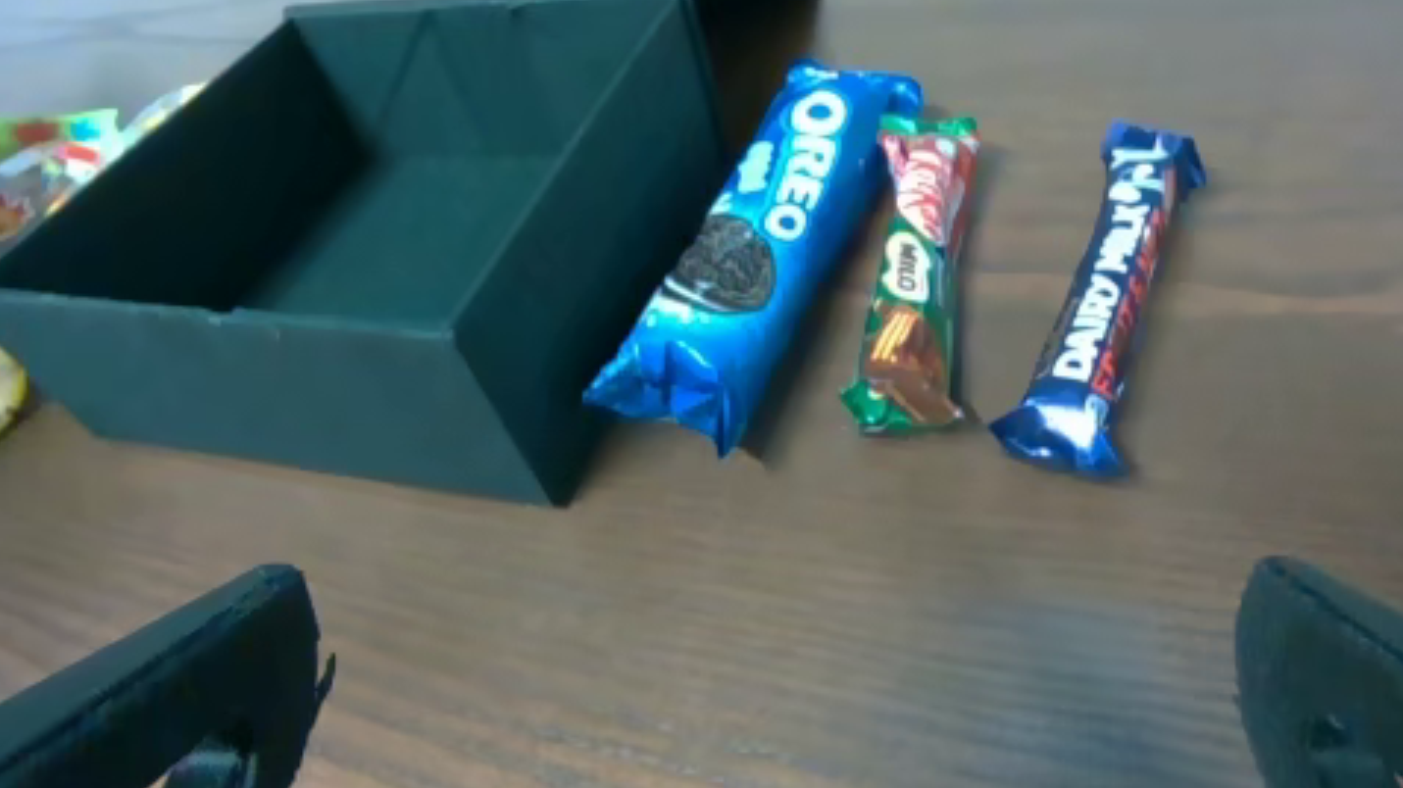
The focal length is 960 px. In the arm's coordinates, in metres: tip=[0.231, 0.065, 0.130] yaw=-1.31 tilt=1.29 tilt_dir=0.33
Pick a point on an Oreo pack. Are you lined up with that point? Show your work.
Oreo pack: at (689, 369)
Going straight down, the gripper lands: below the picture
Offset right in the picture ~ -0.046 m
Offset up in the picture ~ 0.142 m
Picture right, in the arm's axes = (cos(yaw), sin(yaw)) = (cos(-1.31), sin(-1.31)) = (0.258, -0.966)
Picture up, in the arm's axes = (-sin(yaw), cos(yaw)) = (0.966, 0.258)
Move = offset right * picture right + offset up * picture up = -0.046 * (0.258, -0.966) + 0.142 * (0.966, 0.258) = (0.125, 0.081) m
Goal = tip + move = (0.231, 0.065) + (0.125, 0.081) = (0.356, 0.146) m
Length of the move = sqrt(0.125**2 + 0.081**2) = 0.149 m
Lined up (within 0.02 m)? 0.149 >= 0.02, so no
